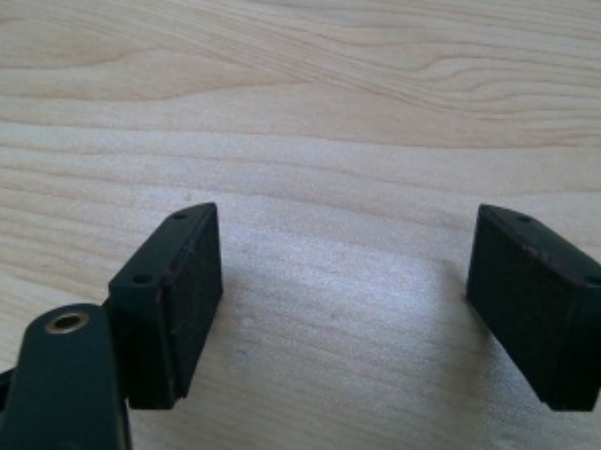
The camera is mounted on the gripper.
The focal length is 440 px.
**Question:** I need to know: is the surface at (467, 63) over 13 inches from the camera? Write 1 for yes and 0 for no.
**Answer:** 0

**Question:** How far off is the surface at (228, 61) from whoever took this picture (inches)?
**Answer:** 5.6

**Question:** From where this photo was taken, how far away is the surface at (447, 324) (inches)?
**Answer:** 3.9

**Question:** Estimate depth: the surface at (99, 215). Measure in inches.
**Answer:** 4.5

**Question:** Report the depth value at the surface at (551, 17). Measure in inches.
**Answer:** 6.0

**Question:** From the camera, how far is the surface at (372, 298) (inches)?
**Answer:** 4.1

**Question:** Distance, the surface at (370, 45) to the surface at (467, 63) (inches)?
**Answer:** 1.3

